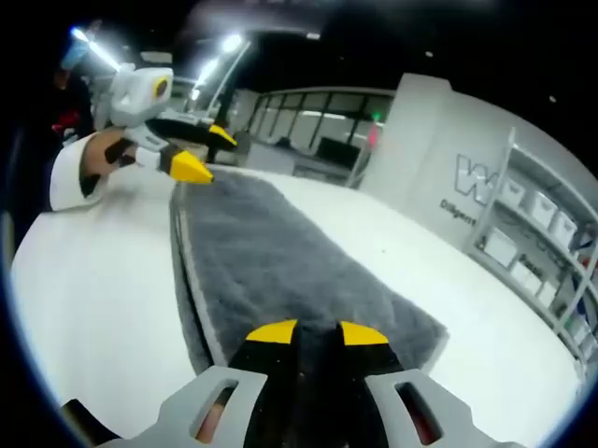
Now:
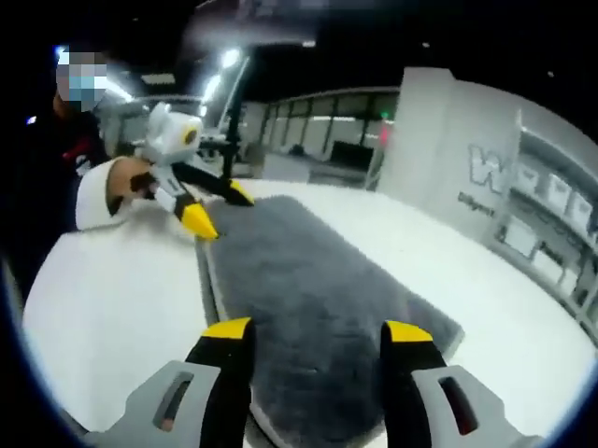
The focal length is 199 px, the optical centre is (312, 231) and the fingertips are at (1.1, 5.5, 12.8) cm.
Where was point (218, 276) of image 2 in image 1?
[194, 259]
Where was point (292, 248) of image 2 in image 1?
[269, 237]
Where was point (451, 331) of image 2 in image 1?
[438, 331]
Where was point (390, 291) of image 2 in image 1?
[371, 292]
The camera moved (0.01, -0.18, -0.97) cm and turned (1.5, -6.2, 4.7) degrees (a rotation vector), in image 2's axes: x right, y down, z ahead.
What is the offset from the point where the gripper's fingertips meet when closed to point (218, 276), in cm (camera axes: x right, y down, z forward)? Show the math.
In image 1: (194, 259)
Lens distortion: too large to triangulate
Estimated depth ≈ 14.5 cm
Right of the camera ≈ -7.6 cm
Down from the camera ≈ 3.7 cm
From the fingertips = (right, down, depth) − fingertips = (-7.6, 3.7, 14.5) − (1.1, 5.5, 12.8) = (-8.7, -1.8, 1.7) cm
Would the fingertips close on that exact spot? no
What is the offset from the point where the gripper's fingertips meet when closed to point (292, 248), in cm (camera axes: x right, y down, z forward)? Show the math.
In image 1: (269, 237)
Lens distortion: small
Corrected for the turn = (269, 237) rotated by (-1.5, 6.2, -4.7) degrees = (292, 245)
Disparity in y = 245 − 248 = -3 px, too small to triangulate
Estimated depth ≈ 20.6 cm
Right of the camera = (x − centre x) × depth ÷ focal length = (292 − 312) × 20.6 ÷ 199 = -2.1 cm
Down from the camera = (y − centre y) × depth ÷ focal length = (248 − 231) × 20.6 ÷ 199 = 1.8 cm
From the fingertips = (right, down, depth) − fingertips = (-2.1, 1.8, 20.6) − (1.1, 5.5, 12.8) = (-3.2, -3.7, 7.8) cm
Would the fingertips close on that exact spot? no
